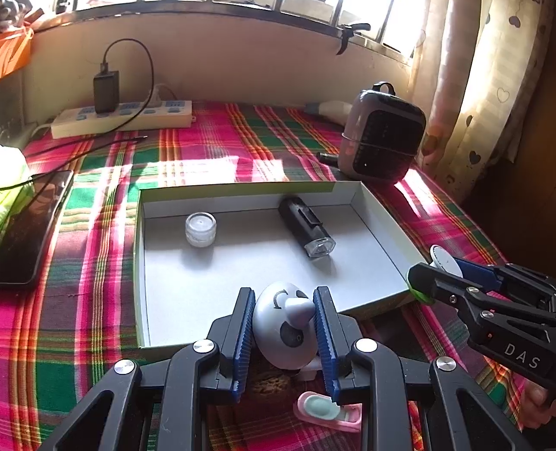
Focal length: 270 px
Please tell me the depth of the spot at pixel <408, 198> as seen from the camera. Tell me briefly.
Roughly 15.1 inches.
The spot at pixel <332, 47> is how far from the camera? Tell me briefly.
Estimated at 19.4 inches.
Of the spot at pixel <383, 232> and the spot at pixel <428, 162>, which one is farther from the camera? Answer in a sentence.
The spot at pixel <428, 162> is the more distant one.
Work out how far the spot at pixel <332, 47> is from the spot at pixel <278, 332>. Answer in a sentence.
The distance is about 23.9 inches.
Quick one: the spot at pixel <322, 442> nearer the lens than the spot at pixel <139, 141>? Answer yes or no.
Yes.
